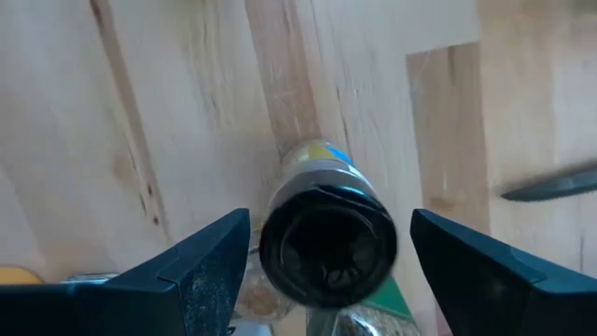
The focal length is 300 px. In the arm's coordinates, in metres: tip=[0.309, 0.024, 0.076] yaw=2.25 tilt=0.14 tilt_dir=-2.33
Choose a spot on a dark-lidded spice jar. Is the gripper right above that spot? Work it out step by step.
Dark-lidded spice jar: pixel (326, 245)
Going straight down, the gripper lands at: (333, 220)
Error right in the image ~ -0.003 m
Error up in the image ~ 0.001 m
Image right, in the arm's axes = (cos(yaw), sin(yaw)) = (cos(2.25), sin(2.25)) = (-0.628, 0.778)
Image up, in the arm's axes = (-sin(yaw), cos(yaw)) = (-0.778, -0.628)
Move = error right * image right + error up * image up = -0.003 * (-0.628, 0.778) + 0.001 * (-0.778, -0.628) = (0.001, -0.003) m
Goal = tip + move = (0.309, 0.024) + (0.001, -0.003) = (0.310, 0.021) m
Distance to move = sqrt(0.001**2 + (-0.003)**2) = 0.003 m
Lined up (within 0.02 m)? 0.003 < 0.02, so yes
